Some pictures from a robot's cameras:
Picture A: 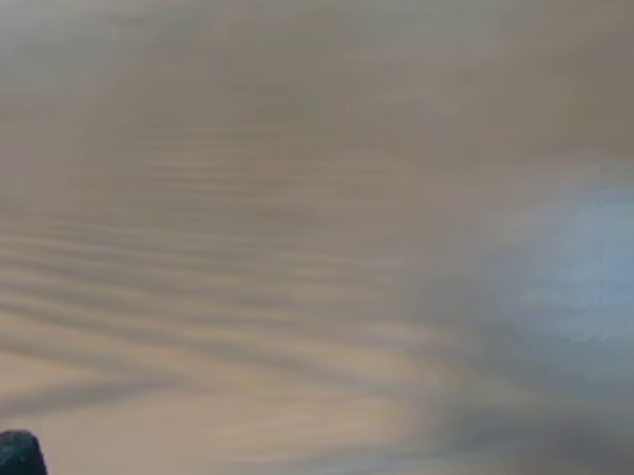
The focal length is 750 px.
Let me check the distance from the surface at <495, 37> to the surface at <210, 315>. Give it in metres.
Somewhere around 0.141m.
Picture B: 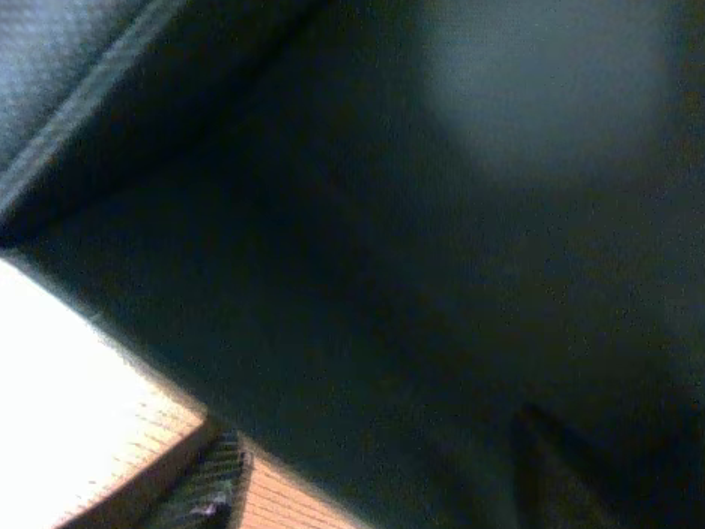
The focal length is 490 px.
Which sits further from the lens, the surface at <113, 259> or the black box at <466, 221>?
The farther one is the black box at <466, 221>.
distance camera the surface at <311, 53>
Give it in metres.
0.116m from the camera.
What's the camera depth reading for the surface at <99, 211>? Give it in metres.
0.084m from the camera.
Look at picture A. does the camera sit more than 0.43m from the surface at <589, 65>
nope
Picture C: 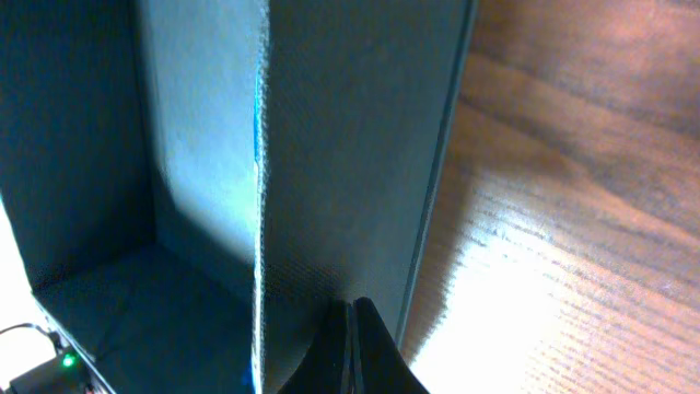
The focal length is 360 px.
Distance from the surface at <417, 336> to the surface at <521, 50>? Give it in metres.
~0.115m
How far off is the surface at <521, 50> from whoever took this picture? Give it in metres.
Looks like 0.100m.
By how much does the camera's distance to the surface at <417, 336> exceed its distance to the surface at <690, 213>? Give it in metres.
That's about 0.062m.
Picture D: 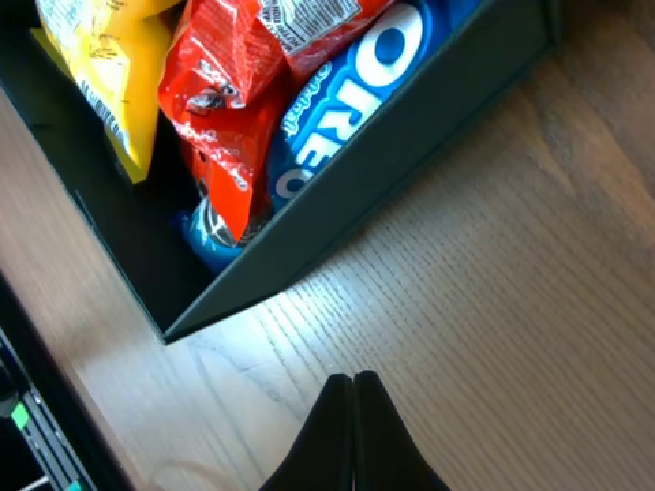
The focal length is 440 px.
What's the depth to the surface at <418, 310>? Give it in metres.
Roughly 0.211m from the viewpoint.
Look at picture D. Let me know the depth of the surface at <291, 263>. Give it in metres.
Maybe 0.207m.
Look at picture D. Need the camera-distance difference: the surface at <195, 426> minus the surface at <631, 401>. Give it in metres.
by 0.135m
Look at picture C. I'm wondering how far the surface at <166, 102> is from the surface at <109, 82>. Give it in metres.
Just about 0.032m.
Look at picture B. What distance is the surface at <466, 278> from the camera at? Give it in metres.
Estimated at 0.138m.
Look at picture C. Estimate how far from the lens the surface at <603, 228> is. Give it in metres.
I'd say 0.100m.
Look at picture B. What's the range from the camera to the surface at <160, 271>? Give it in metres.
About 0.088m from the camera.
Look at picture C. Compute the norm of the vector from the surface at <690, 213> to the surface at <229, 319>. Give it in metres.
I get 0.197m.
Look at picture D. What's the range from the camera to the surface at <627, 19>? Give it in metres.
0.152m from the camera.
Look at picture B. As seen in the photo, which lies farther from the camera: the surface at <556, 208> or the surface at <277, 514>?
That would be the surface at <277, 514>.
